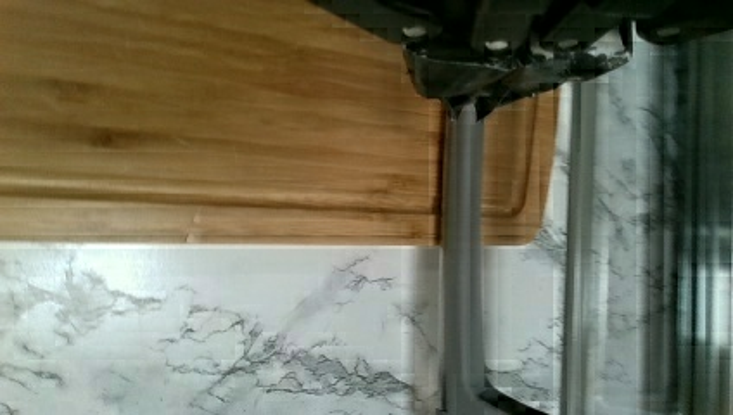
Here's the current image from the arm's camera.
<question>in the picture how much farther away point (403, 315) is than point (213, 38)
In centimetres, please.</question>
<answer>5.8 cm farther.</answer>
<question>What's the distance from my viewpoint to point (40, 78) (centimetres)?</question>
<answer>I'd say 18.1 cm.</answer>
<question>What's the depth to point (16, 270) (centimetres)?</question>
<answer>Somewhere near 18.9 cm.</answer>
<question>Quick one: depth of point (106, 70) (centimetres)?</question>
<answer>Approximately 19.0 cm.</answer>
